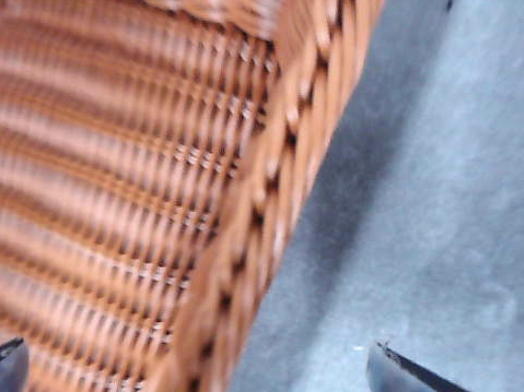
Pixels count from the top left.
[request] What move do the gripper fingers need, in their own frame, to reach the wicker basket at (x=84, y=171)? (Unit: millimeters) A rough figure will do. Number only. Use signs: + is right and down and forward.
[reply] [-49, -33, 81]
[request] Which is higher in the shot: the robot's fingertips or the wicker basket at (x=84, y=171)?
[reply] the wicker basket at (x=84, y=171)
